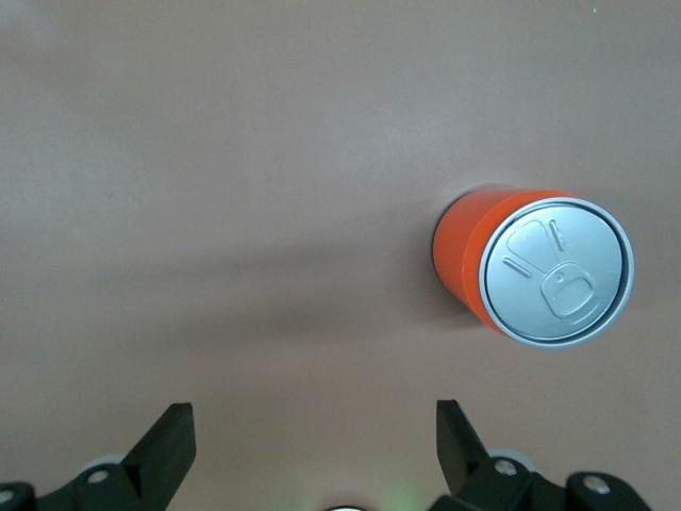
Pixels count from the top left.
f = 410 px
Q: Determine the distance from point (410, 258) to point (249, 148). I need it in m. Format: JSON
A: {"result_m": 0.295}
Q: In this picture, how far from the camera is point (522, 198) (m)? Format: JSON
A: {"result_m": 0.440}
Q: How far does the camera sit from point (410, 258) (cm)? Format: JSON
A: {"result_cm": 64.0}
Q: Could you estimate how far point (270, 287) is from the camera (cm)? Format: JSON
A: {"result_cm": 65.3}
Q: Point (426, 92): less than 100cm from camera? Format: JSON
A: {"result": true}
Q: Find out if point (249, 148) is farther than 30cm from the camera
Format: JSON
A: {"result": true}
